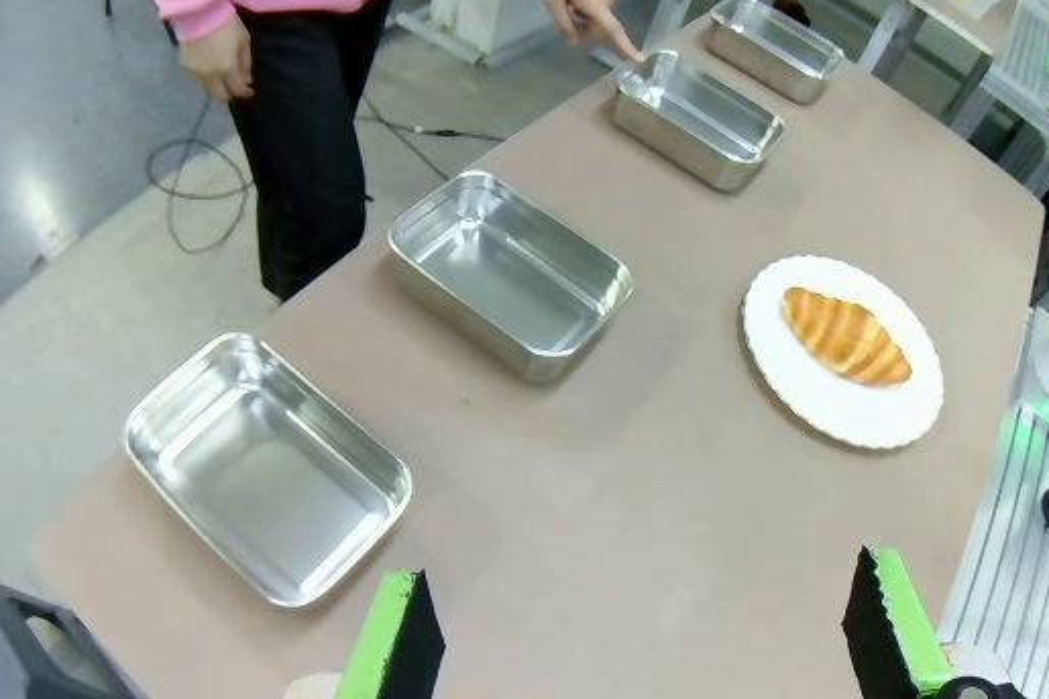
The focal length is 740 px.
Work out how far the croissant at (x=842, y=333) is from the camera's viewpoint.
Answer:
Approximately 68 centimeters
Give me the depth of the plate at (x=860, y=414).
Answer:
Approximately 66 centimeters
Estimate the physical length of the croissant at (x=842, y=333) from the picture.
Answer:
Approximately 14 centimeters
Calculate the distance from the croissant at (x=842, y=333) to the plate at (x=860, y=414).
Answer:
Approximately 8 centimeters
